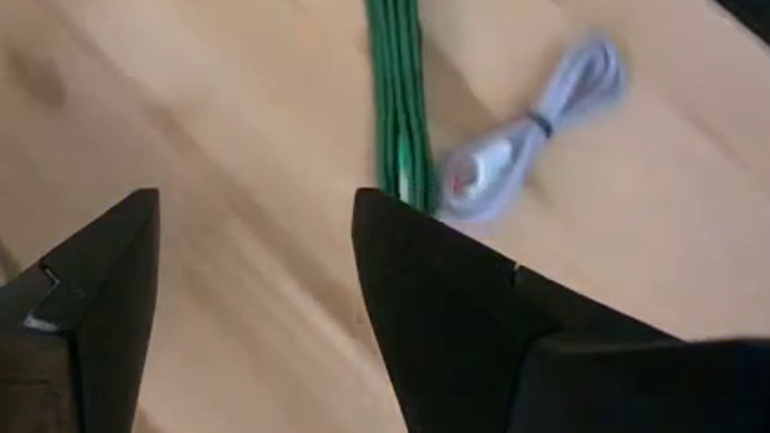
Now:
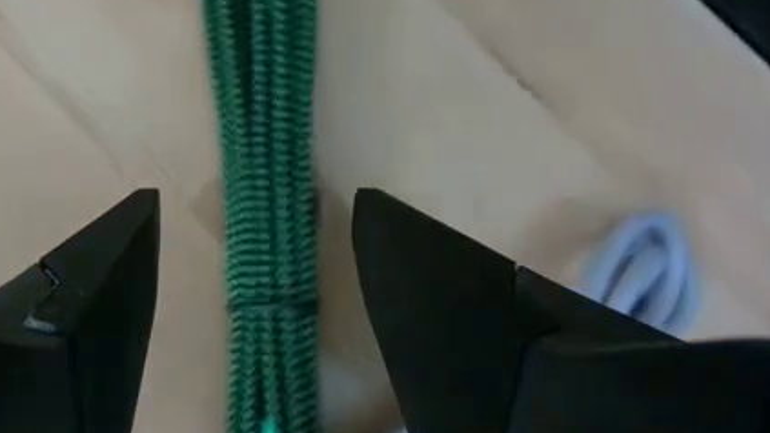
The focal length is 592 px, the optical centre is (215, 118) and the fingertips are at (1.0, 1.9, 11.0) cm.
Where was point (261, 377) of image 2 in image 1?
[397, 120]
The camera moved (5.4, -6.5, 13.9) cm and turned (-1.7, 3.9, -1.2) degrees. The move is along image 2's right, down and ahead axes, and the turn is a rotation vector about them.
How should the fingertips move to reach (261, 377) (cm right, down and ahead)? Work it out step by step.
Same point in image 1: (397, 120)
Lens distortion: small
With the camera's turn undone = (397, 120) rotated by (1.7, -3.9, 1.2) degrees = (354, 106)
Disparity in y = 106 − 377 = -271 px
Pixels from centre = 106 − 118 = -12 px
Depth = (focal length × move down − pixels from centre × move ahead) ÷ disparity = (592 × (-6.5) − (-12) × 13.9) ÷ (-271) = (-3848 − (-166.8)) ÷ (-271) = -3681.2 ÷ (-271) = 13.6 cm
Right of the camera = (x − centre x) × depth ÷ focal length = (261 − 215) × 13.6 ÷ 592 = 1.1 cm
Down from the camera = (y − centre y) × depth ÷ focal length = (377 − 118) × 13.6 ÷ 592 = 6.0 cm
From the fingertips = (right, down, depth) − fingertips = (1.1, 6.0, 13.6) − (1.0, 1.9, 11.0) = (0.1, 4.1, 2.6) cm
Between the fingers? no
